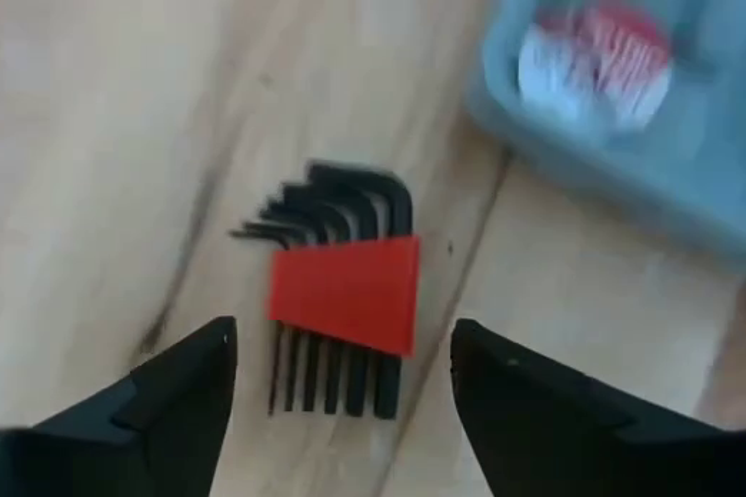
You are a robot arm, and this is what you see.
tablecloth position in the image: Not in frame
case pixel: x=623, y=106
